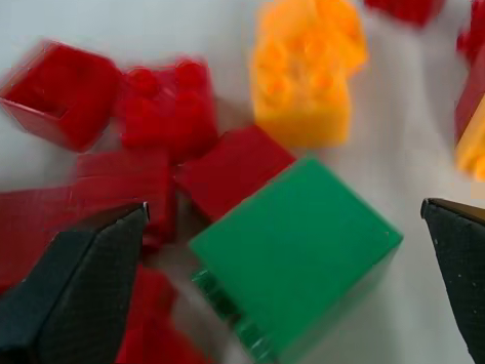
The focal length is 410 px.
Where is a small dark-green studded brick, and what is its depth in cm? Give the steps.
Pixel: (294, 257)
Opposite edges: (224, 320), (353, 193)
Size in the image = sqrt((353 - 224)^2 + (320 - 193)^2) = 181 px
Physical size: about 4.5 cm
Depth = focal length * physical size / size in the image = 410 * 4.5 / 181 = 10.2 cm
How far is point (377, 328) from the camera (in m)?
0.111
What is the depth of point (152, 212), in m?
0.117
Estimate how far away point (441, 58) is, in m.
0.169
